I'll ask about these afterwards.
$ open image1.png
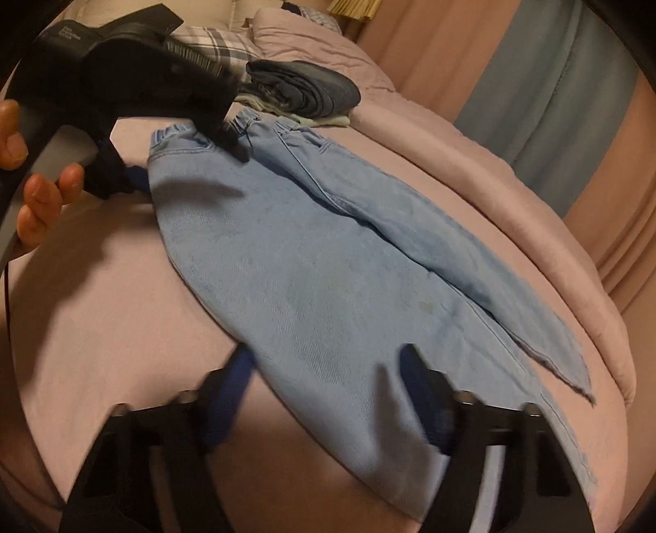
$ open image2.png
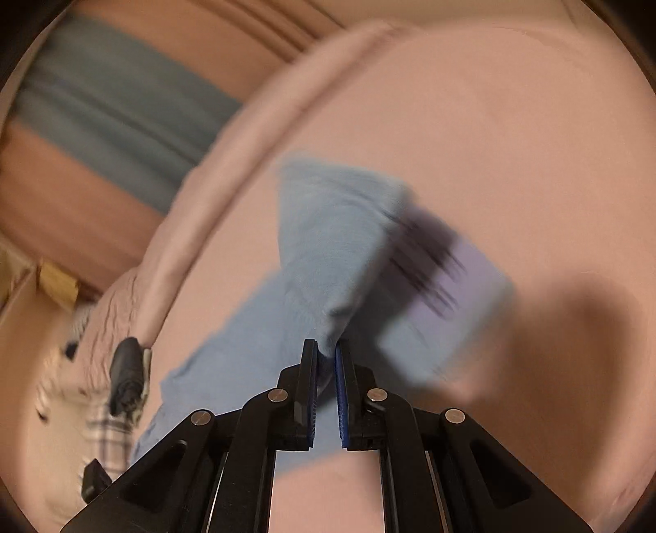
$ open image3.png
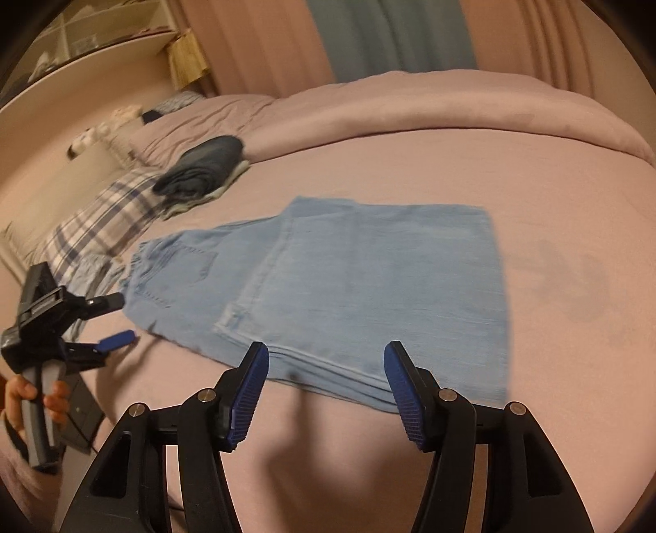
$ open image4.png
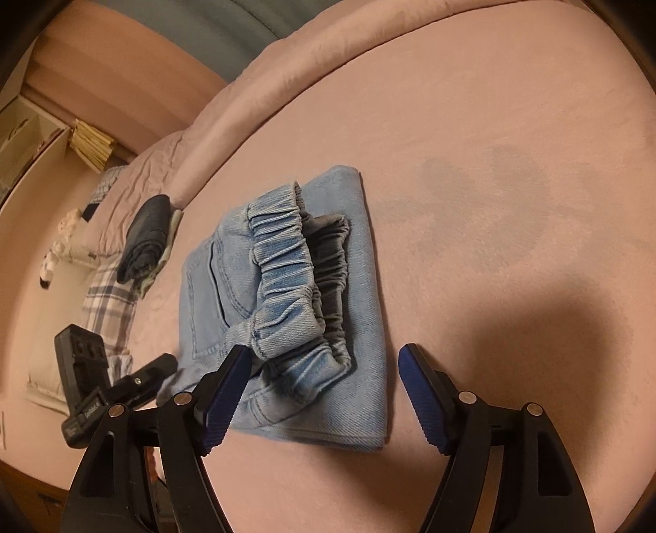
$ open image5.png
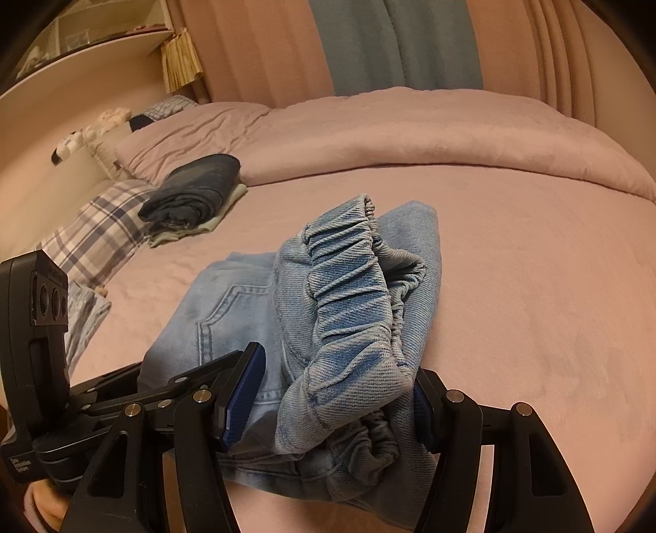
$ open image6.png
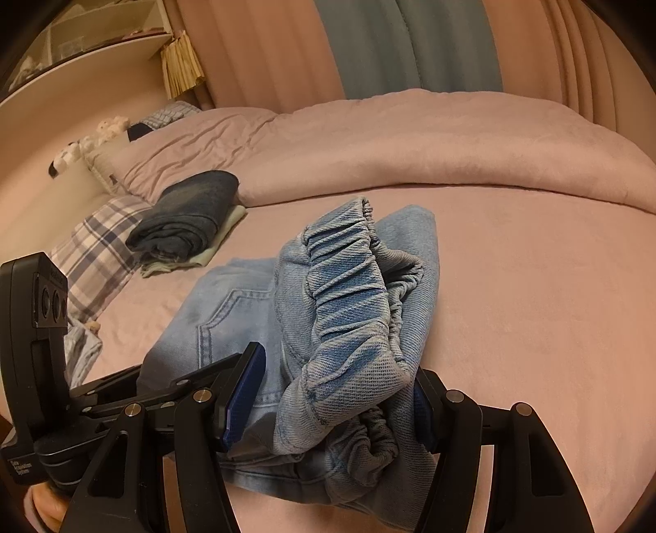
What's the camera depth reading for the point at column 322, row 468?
96 mm
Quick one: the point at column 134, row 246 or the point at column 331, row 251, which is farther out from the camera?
The point at column 134, row 246
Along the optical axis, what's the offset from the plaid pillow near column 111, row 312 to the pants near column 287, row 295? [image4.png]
-495 mm
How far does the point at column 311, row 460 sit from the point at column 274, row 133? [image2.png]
583 mm
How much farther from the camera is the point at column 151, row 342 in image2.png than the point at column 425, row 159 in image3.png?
266 mm
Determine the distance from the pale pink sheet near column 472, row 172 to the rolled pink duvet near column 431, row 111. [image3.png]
258 mm
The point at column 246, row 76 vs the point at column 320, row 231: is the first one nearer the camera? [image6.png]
No
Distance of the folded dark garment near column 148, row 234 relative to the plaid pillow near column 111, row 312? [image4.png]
369 mm
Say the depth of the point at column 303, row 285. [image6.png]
112 mm
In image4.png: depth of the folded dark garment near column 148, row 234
503 mm
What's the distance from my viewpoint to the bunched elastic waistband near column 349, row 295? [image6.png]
97 mm
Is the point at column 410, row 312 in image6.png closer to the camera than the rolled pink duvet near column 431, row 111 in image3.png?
Yes
